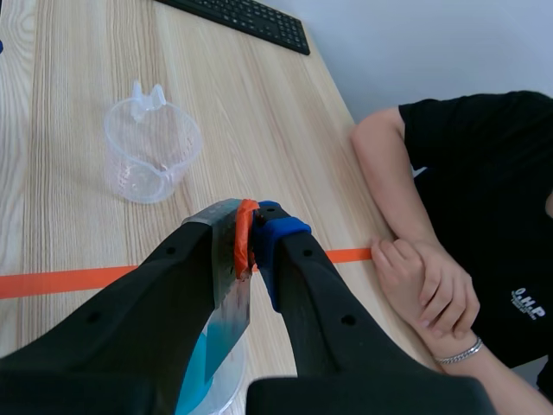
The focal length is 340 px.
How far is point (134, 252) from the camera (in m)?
0.350
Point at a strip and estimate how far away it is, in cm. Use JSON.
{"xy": [60, 281], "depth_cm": 30.3}
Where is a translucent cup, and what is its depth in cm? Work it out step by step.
Location: (152, 137)
Edges: (110, 186), (178, 109)
Span in the image = √((178 - 110)² + (186 - 109)²) = 103 px
Physical span ≈ 11.0 cm
Distance = focal length · physical span / span in the image = 340 · 11.0 / 103 = 36.3 cm
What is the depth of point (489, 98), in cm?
56.3
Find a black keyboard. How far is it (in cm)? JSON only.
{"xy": [248, 16], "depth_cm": 71.2}
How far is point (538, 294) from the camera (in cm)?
51.2
